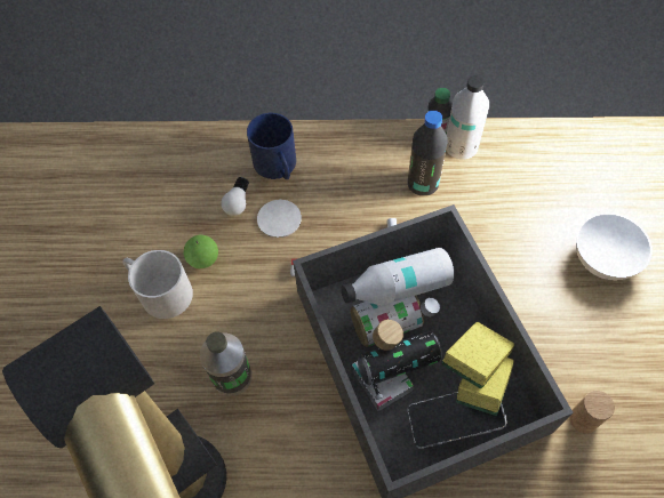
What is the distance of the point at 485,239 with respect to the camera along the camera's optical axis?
1290mm

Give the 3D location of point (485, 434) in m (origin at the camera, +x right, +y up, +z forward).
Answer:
(0.251, -0.304, 1.104)

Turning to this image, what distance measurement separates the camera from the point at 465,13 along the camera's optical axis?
2.47m

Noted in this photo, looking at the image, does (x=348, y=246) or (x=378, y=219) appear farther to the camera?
(x=378, y=219)

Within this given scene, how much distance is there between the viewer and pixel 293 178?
1370mm

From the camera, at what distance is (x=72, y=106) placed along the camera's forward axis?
228.7 centimetres

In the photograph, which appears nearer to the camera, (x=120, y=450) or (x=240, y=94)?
(x=120, y=450)

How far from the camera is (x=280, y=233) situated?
4.272 ft

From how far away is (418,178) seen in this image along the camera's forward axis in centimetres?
129.8

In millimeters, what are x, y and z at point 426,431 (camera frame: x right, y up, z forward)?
(152, -291, 1081)

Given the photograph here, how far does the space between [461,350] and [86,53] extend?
192.3 centimetres

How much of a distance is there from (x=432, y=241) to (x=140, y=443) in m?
0.73

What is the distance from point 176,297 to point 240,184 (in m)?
0.27

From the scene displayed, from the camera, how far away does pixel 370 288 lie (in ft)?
3.57

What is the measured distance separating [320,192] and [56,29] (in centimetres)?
162.1

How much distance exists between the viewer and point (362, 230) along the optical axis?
1.31 m

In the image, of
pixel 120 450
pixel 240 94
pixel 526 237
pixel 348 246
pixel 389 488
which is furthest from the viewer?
pixel 240 94

